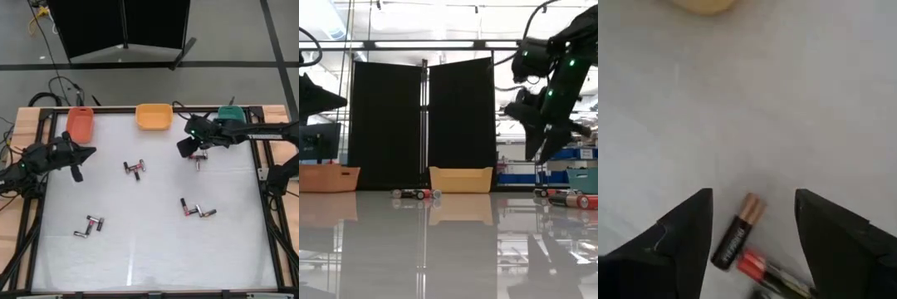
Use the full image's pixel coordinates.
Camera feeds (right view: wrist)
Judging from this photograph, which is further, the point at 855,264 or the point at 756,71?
the point at 756,71

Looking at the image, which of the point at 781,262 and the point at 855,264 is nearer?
the point at 855,264

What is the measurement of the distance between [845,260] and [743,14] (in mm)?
174

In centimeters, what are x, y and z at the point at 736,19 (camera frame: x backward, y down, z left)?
(-18.8, -9.1, 0.8)

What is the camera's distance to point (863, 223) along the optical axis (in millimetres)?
73

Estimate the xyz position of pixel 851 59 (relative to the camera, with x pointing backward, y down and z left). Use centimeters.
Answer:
(-18.1, -5.9, -6.8)

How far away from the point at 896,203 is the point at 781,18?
5.52 inches

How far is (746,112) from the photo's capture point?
0.586 ft

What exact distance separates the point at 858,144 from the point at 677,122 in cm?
11.7

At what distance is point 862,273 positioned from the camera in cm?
6.0

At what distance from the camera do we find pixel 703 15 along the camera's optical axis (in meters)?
0.188

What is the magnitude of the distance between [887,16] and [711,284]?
208 mm

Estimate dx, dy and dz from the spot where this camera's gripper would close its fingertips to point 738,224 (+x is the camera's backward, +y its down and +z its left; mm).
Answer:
(-55, 27, 9)

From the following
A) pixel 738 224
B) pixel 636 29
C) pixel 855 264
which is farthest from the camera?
pixel 636 29

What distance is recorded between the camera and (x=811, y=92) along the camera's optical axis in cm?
17.9

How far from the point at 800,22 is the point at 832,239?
6.24 inches

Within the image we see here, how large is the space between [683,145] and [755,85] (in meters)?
0.062

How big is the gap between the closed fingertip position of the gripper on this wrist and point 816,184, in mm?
73

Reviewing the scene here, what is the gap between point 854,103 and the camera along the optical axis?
0.580ft

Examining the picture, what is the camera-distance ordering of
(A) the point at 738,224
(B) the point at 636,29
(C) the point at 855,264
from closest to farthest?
(C) the point at 855,264, (A) the point at 738,224, (B) the point at 636,29

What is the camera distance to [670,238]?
0.062 m

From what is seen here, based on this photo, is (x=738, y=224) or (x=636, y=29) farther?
(x=636, y=29)

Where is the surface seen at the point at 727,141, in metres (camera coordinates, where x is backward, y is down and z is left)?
(-0.177, -0.005, 0.014)

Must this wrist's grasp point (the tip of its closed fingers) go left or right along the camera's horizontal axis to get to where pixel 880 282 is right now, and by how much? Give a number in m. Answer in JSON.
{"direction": "right", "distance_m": 0.023}

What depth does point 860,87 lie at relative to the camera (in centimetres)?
17.8

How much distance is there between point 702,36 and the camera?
0.187 metres

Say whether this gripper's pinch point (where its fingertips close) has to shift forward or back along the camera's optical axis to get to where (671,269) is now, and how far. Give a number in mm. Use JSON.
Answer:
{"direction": "back", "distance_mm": 61}
